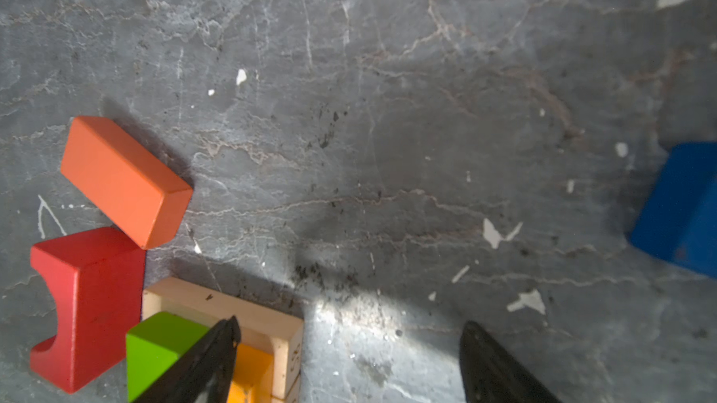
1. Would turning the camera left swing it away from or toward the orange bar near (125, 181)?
toward
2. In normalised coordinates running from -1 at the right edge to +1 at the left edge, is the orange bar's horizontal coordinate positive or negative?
positive
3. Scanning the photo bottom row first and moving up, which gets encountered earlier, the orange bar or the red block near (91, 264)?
the red block
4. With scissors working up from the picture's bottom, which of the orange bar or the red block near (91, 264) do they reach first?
the red block
